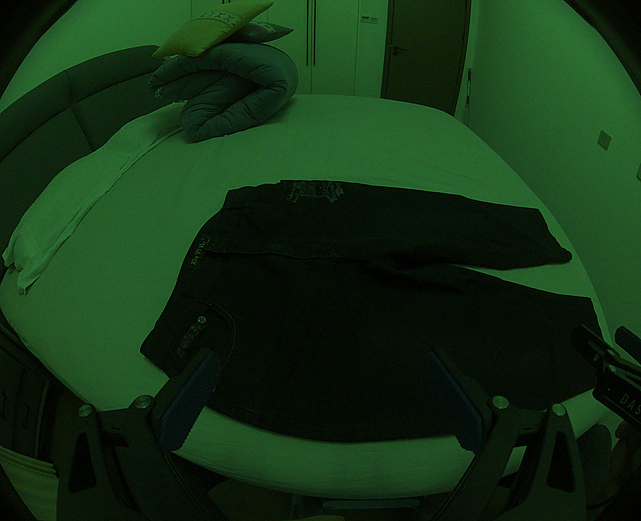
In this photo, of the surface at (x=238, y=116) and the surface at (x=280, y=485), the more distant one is the surface at (x=238, y=116).
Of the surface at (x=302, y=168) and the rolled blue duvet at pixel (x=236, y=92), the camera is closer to the surface at (x=302, y=168).
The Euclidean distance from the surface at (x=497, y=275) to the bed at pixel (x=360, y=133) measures 61 centimetres.
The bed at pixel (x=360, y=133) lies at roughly 69 centimetres from the camera.
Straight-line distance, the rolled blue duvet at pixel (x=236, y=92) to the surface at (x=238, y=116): 11 centimetres.
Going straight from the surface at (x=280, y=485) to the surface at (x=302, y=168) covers 57 centimetres.
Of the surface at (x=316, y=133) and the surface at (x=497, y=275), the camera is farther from the surface at (x=316, y=133).
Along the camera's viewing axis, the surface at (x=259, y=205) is 42 centimetres out.
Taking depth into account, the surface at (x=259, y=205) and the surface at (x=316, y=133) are 43 centimetres apart.
